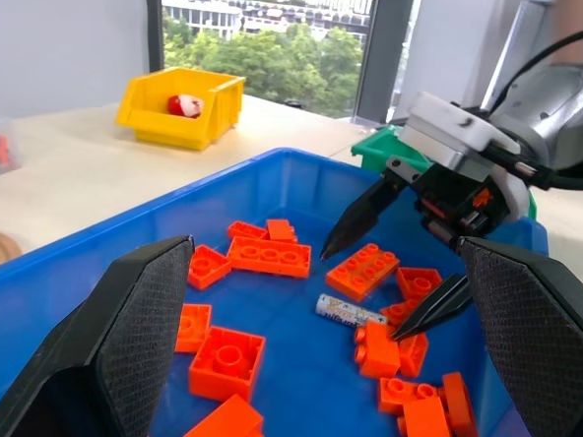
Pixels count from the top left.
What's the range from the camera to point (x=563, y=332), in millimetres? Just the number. 61
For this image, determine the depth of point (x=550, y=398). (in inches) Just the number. 2.5
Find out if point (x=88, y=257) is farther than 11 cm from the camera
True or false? true
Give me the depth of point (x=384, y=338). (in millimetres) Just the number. 225
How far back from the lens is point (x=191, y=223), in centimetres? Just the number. 27.8
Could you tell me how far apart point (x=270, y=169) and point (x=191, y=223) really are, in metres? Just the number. 0.105
